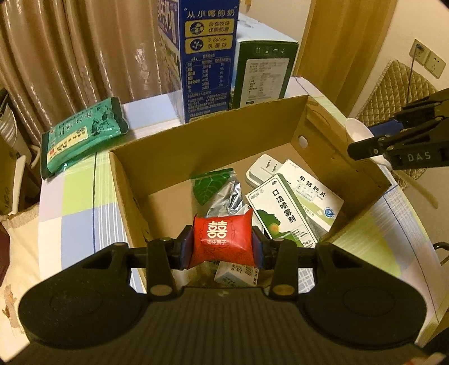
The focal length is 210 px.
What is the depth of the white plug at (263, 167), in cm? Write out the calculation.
True size ≈ 6.3 cm
Opposite edges: (248, 184), (273, 158)
Size in pixels = √((273 − 248)² + (184 − 158)²) = 36 px
Depth = focal length × true size ÷ size in pixels = 210 × 6.3 ÷ 36 = 36.8 cm
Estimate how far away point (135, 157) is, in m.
0.256
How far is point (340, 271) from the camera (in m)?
0.063
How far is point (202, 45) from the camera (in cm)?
26.7
